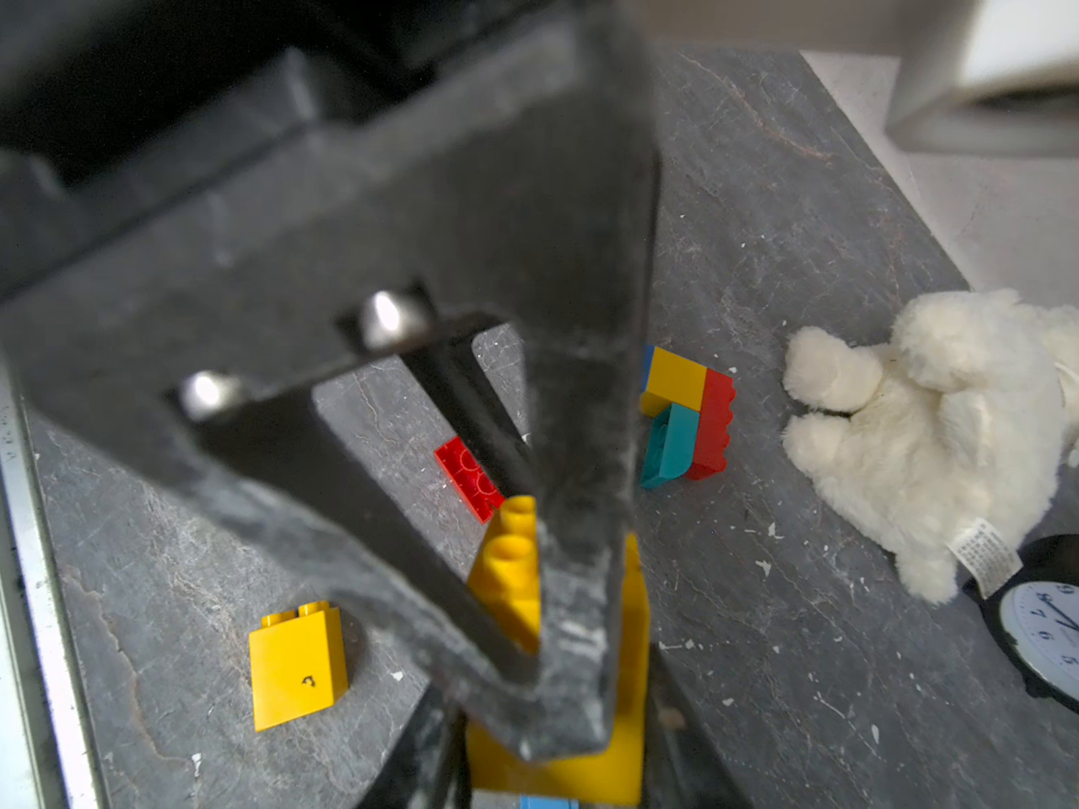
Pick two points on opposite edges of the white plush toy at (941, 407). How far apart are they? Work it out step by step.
Physical size ≈ 19.9 cm
Edges: (833, 507), (1050, 309)
Apparent size = √((1050 - 833)² + (507 - 309)²) = 294 px
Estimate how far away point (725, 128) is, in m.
0.427
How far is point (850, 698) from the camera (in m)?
0.286
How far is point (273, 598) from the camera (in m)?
0.237
